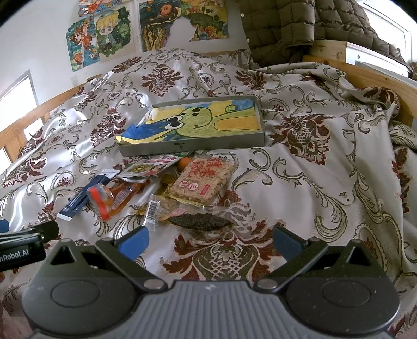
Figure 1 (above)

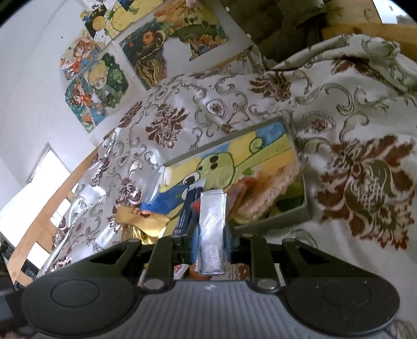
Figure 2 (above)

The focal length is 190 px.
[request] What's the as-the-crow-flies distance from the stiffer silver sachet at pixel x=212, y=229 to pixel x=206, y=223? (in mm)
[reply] 6 millimetres
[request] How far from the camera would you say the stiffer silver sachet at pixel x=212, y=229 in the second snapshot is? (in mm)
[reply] 123 millimetres
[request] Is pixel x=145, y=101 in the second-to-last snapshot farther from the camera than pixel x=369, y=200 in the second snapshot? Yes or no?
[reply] yes
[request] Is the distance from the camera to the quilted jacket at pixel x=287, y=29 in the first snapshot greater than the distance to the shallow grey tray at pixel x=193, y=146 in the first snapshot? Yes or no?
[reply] yes
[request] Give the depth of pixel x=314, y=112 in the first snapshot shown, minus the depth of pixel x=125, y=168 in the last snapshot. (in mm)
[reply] -184 millimetres
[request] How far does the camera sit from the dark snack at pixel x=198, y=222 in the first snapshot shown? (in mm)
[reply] 264 millimetres
